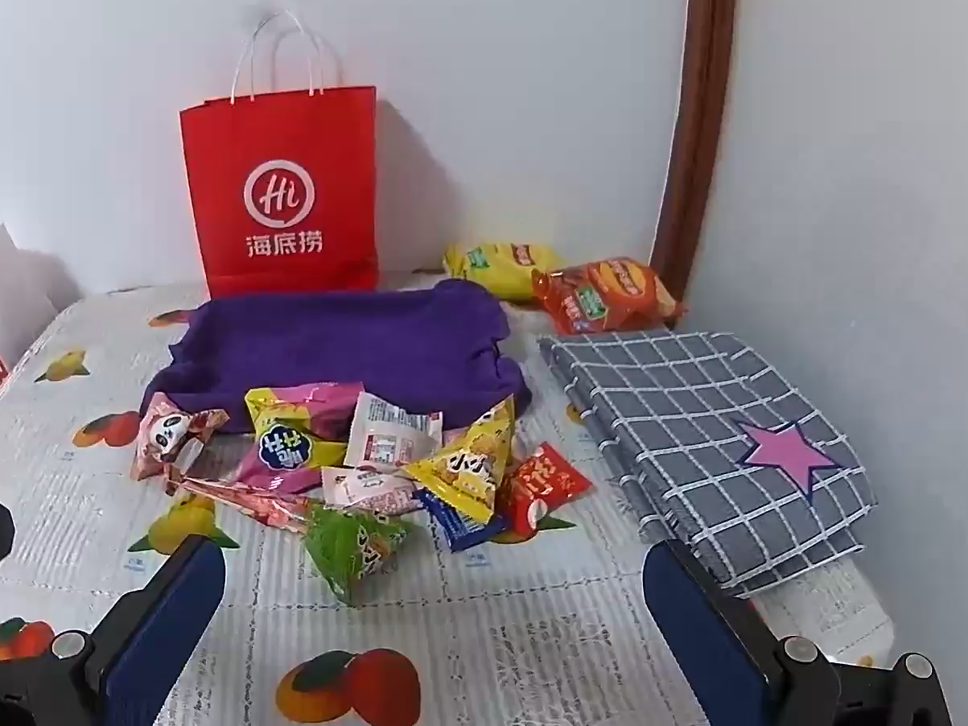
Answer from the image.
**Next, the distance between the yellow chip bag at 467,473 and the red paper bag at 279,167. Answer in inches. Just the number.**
16.2

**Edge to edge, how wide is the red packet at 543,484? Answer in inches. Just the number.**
1.7

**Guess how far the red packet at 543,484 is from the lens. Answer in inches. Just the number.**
14.1

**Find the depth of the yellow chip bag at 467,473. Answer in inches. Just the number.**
13.0

